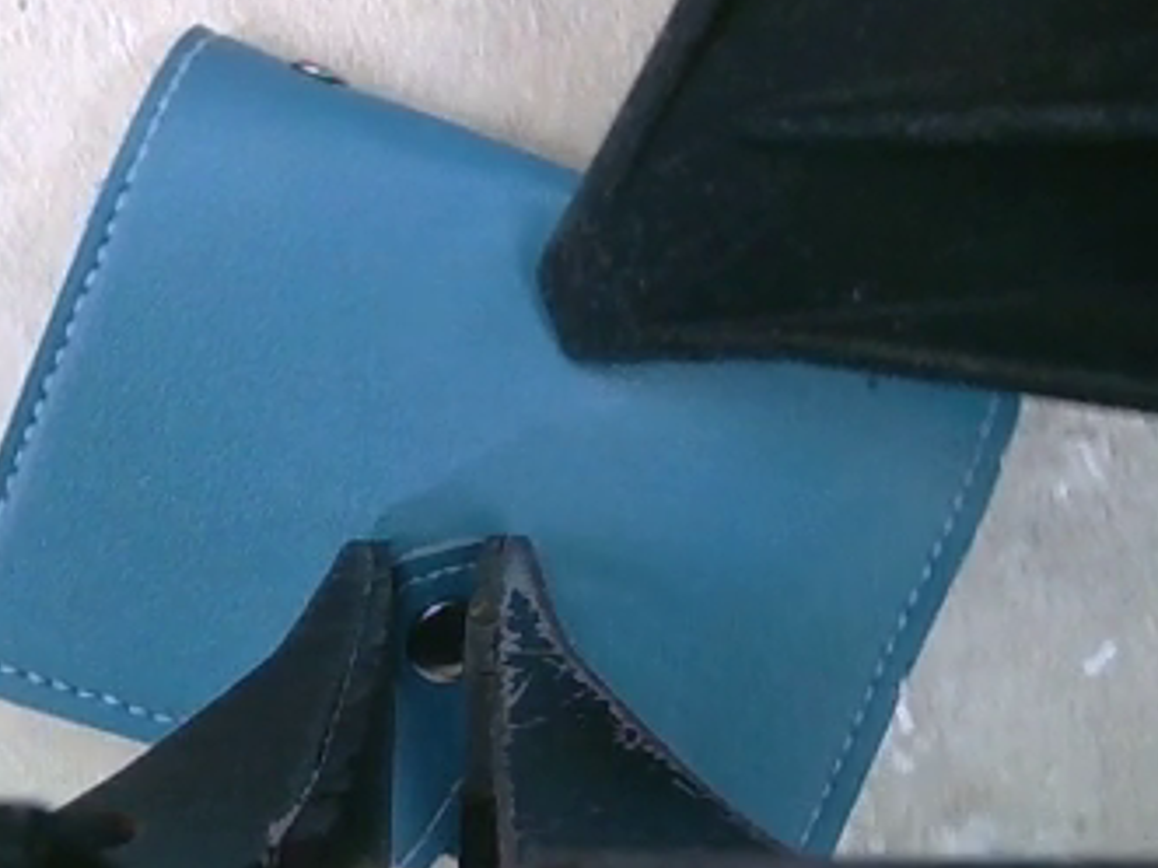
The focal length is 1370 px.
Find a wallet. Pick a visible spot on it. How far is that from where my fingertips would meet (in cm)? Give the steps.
Where the fingertips would meet: pixel (442, 577), depth ≈ 14.8 cm
Wallet: pixel (302, 355), depth ≈ 15.1 cm
Forward = object depth − fingertip depth = 15.1 − 14.8 = 0.3 cm
Right of the fingertips ≈ -1.6 cm
Down from the fingertips ≈ -2.4 cm
Total distance = √(forward² + right² + down²) = √(0.3² + (-1.6)² + (-2.4)²) = 2.9 cm
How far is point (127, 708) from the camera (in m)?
0.155
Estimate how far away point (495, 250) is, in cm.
15.1
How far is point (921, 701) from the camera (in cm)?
17.4
